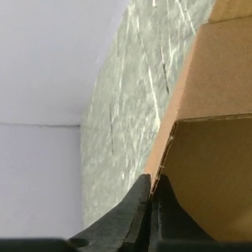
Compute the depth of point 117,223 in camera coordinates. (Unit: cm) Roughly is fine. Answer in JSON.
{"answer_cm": 9}
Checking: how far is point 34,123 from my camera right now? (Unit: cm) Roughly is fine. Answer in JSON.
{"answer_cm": 90}
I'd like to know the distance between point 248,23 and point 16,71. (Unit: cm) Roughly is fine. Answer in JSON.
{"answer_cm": 68}
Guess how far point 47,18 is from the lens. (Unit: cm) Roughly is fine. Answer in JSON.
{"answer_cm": 60}
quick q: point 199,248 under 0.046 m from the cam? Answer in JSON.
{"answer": true}
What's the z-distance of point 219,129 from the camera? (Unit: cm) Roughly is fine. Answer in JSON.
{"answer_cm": 13}
